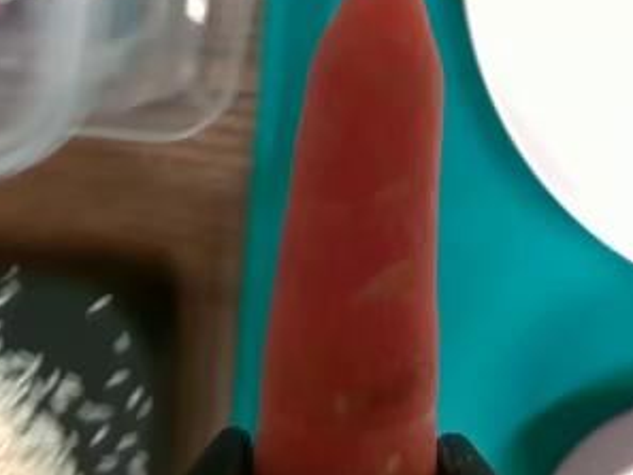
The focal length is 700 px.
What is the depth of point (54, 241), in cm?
22.0
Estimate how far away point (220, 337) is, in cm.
22.0
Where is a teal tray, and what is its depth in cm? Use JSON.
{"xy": [576, 341], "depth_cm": 20.5}
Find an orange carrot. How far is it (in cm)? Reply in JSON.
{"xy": [348, 380], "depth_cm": 8.0}
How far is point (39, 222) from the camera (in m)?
0.22
